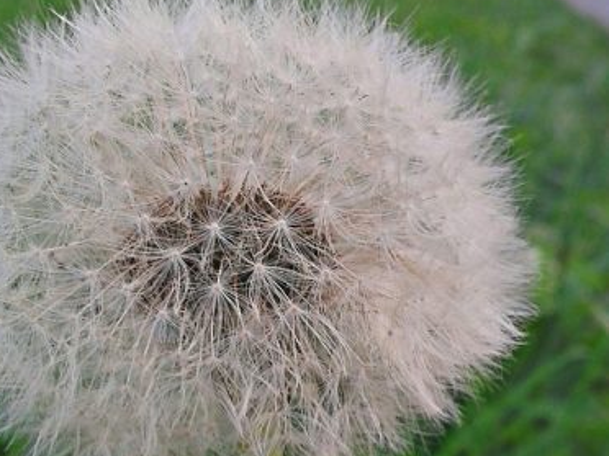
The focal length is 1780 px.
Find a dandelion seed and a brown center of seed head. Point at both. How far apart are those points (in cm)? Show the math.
Dandelion seed: at (220, 236), depth ≈ 14.7 cm
Brown center of seed head: at (228, 255), depth ≈ 14.7 cm
Gap across the image ≈ 0.2 cm
Depth gap = 14.7 − 14.7 = 0.0 cm
Straight-line distance = √(gap across the image² + depth gap²) = √(0.2² + 0.0²) = 0.2 cm
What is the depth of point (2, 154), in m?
0.15
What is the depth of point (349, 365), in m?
0.14
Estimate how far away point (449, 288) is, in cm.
15.2
